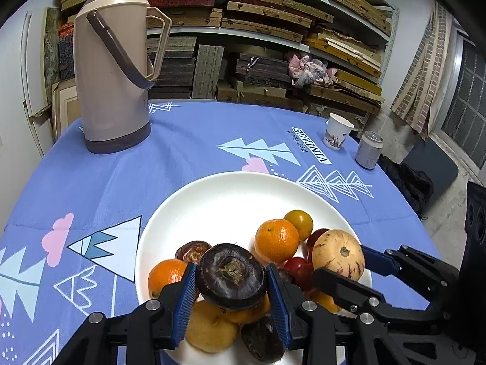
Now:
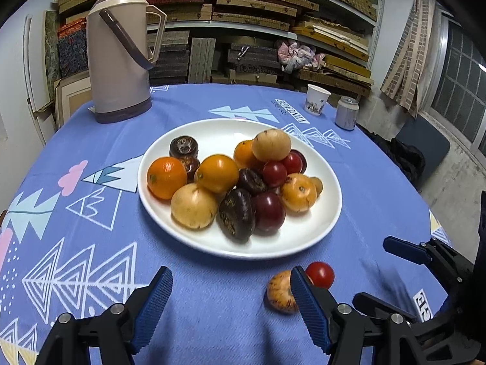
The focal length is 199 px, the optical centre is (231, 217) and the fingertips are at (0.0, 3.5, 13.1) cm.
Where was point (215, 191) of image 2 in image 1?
[239, 322]
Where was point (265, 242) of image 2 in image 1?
[292, 363]
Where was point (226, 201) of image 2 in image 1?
[253, 333]
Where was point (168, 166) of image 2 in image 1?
[174, 276]
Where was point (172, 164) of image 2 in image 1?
[179, 274]
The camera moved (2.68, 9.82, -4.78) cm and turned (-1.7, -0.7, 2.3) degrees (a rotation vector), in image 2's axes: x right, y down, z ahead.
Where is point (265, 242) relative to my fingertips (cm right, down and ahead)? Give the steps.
Same point in image 1: (292, 363)
Lens distortion: too large to triangulate
Estimated depth ≈ 20.0 cm
Right of the camera = (x - centre x) × depth / focal length = (265 - 231) × 20.0 / 199 = 3.4 cm
Down from the camera = (y - centre y) × depth / focal length = (242 - 217) × 20.0 / 199 = 2.5 cm
From the fingertips = (right, down, depth) - fingertips = (3.4, 2.5, 20.0) - (0.0, 3.5, 13.1) = (3.4, -1.0, 6.9) cm
Between the fingers? no
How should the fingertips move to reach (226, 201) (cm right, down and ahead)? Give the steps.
Same point in image 1: (253, 333)
Lens distortion: too large to triangulate
Estimated depth ≈ 18.3 cm
Right of the camera = (x - centre x) × depth / focal length = (226 - 231) × 18.3 / 199 = -0.5 cm
Down from the camera = (y - centre y) × depth / focal length = (201 - 217) × 18.3 / 199 = -1.5 cm
From the fingertips = (right, down, depth) - fingertips = (-0.5, -1.5, 18.3) - (0.0, 3.5, 13.1) = (-0.5, -5.0, 5.2) cm
Between the fingers? no
